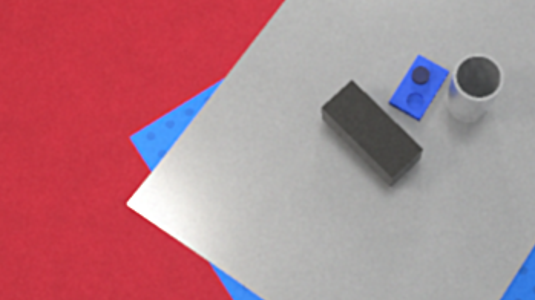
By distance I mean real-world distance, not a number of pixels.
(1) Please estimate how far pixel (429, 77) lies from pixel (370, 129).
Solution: 11.8 cm
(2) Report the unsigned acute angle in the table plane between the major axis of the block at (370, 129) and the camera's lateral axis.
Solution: 48 degrees
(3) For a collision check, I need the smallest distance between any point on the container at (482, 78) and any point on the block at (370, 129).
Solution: 6.9 cm
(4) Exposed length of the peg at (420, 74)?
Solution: 0.8 cm
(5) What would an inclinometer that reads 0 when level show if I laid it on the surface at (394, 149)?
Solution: 0 degrees
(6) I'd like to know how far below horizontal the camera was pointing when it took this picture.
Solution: 72 degrees
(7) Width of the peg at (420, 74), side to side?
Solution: 2.3 cm
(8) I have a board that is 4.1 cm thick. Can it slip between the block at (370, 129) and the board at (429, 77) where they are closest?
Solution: no
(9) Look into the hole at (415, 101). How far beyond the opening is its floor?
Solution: 0.6 cm
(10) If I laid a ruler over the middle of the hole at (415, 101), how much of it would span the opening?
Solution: 2.3 cm
